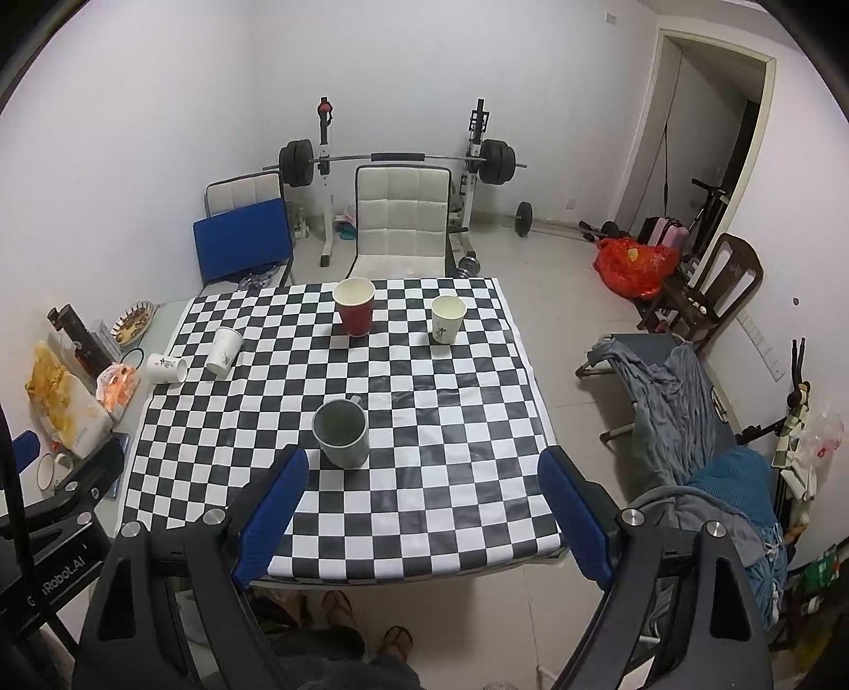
Is the measured width of the red cup @ (355, 293) above 40 mm? Answer yes or no.
Answer: yes
Moving the gray mug toward the red cup @ (355, 293): up or down, as seen in the picture?
Answer: up
Is the gray mug too wide for gripper fingers that max out at 50 mm? Answer yes or no.
Answer: yes
Looking at the frame, which way is the white paper cup @ (446, 310) from the gray mug, up or down?
Answer: up
